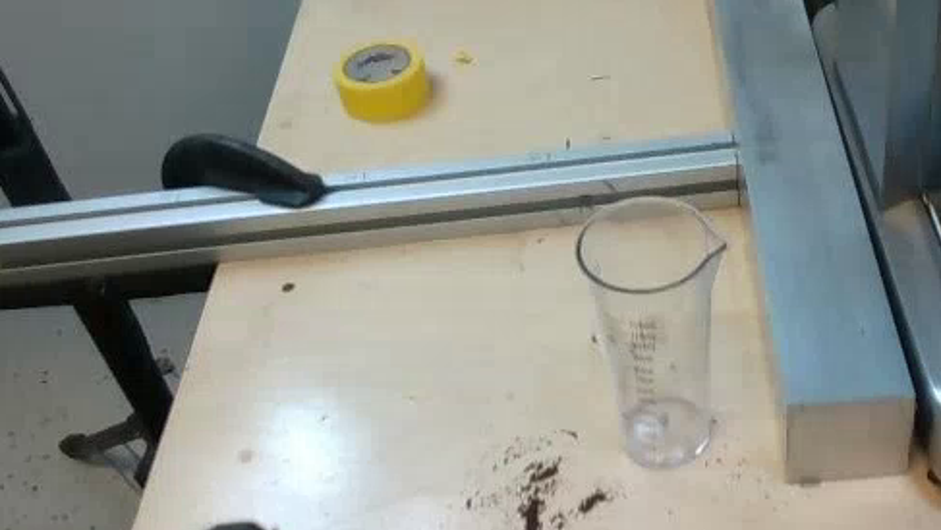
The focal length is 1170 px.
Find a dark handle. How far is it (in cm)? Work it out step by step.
Position in the image: (221, 161)
Opposite edges: (165, 157), (324, 182)
Apparent size = √((324 − 165)² + (182 − 157)²) = 161 px
Real size ≈ 8.8 cm
Depth = focal length × real size ÷ apparent size = 1170 × 8.8 ÷ 161 = 64.0 cm
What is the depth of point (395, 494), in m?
0.507
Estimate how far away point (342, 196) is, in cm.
61.1
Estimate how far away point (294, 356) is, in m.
0.571
